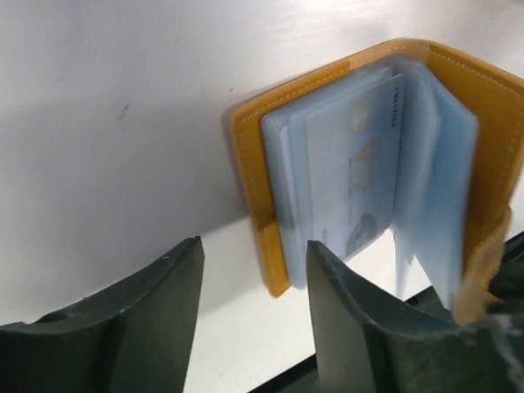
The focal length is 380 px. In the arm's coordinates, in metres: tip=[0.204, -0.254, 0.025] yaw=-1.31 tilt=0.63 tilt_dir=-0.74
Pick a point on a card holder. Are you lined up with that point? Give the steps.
Card holder: pixel (501, 98)
Spot straight below the gripper: (234, 222)
Error right in the image: about 0.082 m
Error up in the image: about 0.055 m
Image right, in the arm's axes = (cos(yaw), sin(yaw)) = (cos(-1.31), sin(-1.31)) = (0.258, -0.966)
Image up, in the arm's axes = (-sin(yaw), cos(yaw)) = (0.966, 0.258)
Move = error right * image right + error up * image up = 0.082 * (0.258, -0.966) + 0.055 * (0.966, 0.258) = (0.074, -0.065) m
New position = tip + move = (0.204, -0.254) + (0.074, -0.065) = (0.278, -0.319) m
Distance to move = sqrt(0.074^2 + (-0.065)^2) = 0.098 m
Lined up (within 0.02 m)? 0.098 >= 0.02, so no
